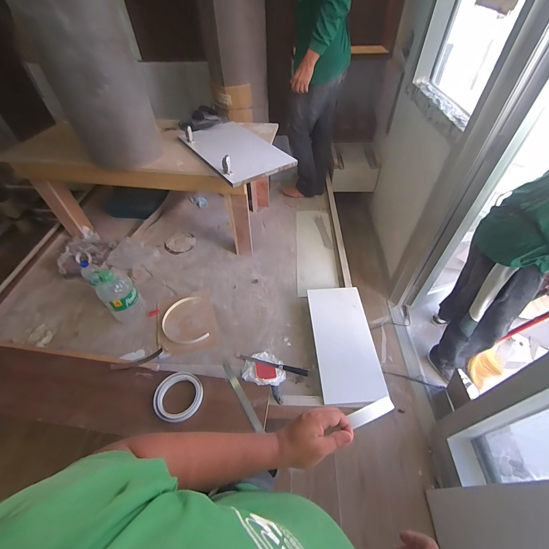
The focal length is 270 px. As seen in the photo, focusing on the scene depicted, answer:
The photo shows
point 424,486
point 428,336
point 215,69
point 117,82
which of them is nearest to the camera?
point 117,82

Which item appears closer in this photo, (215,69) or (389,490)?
(389,490)

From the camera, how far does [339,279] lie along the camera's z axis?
1.47 m

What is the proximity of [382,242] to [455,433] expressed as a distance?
1.27 meters

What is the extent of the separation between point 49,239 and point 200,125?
3.982 feet

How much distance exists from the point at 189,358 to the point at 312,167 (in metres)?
1.47

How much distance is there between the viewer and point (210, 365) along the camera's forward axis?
3.887ft

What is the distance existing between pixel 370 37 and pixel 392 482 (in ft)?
8.67

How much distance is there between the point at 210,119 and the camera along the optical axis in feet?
5.07

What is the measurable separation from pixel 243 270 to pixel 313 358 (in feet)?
2.09

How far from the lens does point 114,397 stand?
107.1 cm

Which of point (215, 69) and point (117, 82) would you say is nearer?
point (117, 82)

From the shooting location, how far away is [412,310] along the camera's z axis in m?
1.82

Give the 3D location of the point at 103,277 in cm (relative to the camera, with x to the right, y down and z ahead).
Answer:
(-73.7, 1.4, 117.5)

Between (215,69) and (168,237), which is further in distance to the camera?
(168,237)

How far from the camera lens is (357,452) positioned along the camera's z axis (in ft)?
4.23

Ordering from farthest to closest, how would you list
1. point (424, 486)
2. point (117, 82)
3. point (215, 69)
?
point (215, 69) > point (424, 486) > point (117, 82)

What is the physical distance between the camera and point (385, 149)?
6.390 ft

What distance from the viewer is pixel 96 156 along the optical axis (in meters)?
1.23

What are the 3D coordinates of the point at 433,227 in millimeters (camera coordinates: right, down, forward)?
(793, -234, 1366)

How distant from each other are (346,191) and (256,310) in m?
1.39

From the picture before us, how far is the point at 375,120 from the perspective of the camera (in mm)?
2165

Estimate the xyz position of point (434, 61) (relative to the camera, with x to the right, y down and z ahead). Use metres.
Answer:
(0.871, -1.157, 1.486)
